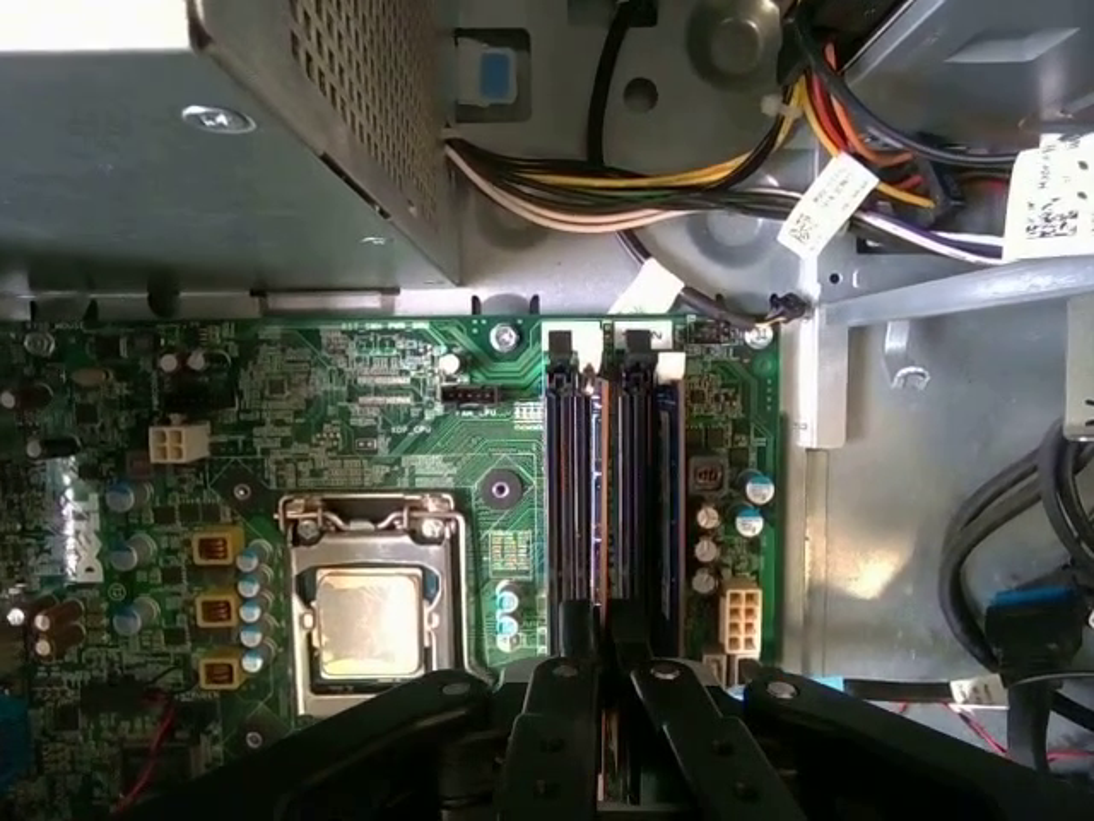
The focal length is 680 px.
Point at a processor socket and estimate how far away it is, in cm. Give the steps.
Location: (370, 623)
Endpoints: (367, 568), (370, 678)
Apparent span = √((370 − 367)² + (678 − 568)²) = 110 px
Physical span ≈ 3.2 cm
Distance = focal length × physical span / apparent span = 680 × 3.2 / 110 = 19.8 cm
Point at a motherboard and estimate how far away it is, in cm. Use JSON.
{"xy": [270, 520], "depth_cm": 19.5}
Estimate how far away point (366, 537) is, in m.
0.192
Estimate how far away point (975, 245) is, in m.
0.173
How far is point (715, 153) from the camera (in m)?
0.197
